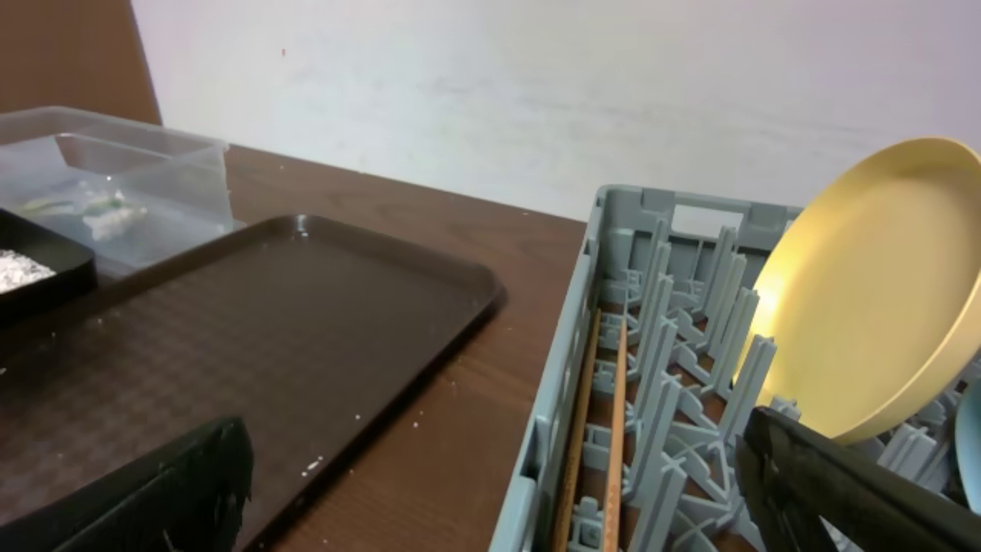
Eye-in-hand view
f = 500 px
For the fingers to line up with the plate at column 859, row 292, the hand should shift 0.213 metres to the right.
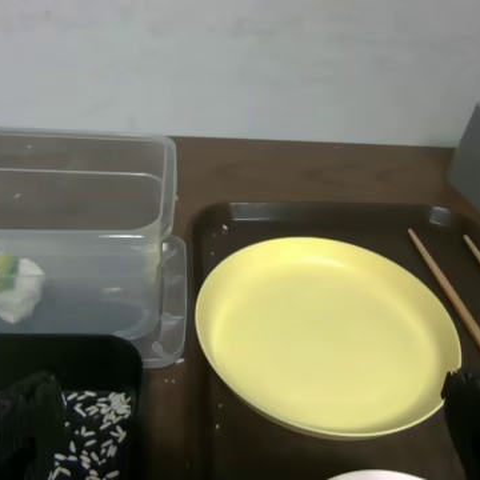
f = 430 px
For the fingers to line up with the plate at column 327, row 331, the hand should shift 0.057 metres to the right.
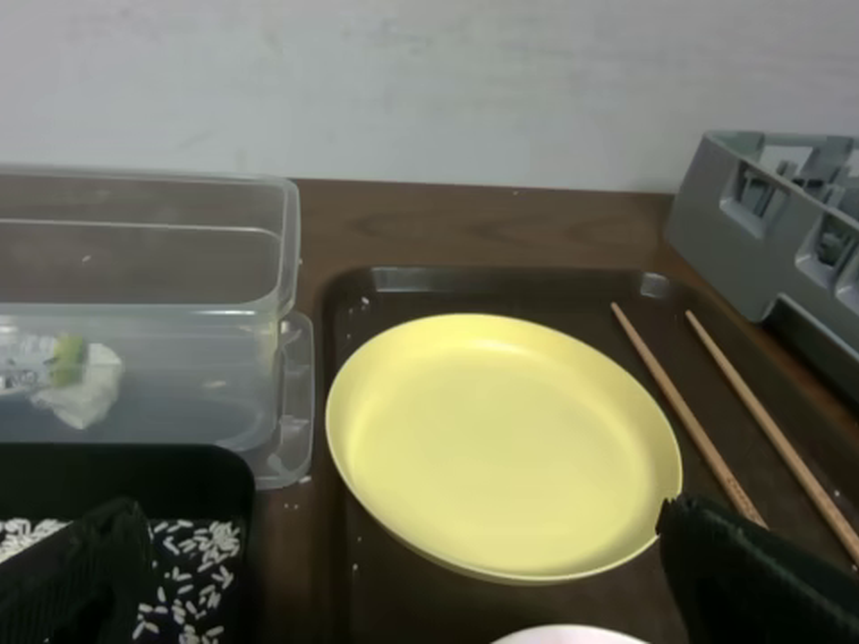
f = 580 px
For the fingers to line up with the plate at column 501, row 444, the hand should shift 0.056 metres to the right.
